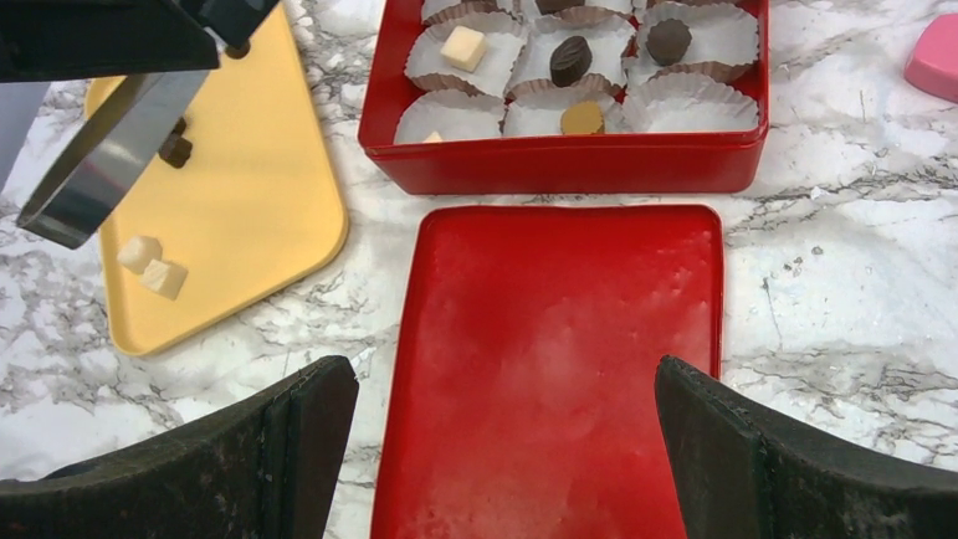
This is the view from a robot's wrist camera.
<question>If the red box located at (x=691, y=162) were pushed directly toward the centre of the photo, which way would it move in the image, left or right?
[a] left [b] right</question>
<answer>a</answer>
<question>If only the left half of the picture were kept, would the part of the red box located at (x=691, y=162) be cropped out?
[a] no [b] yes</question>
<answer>b</answer>
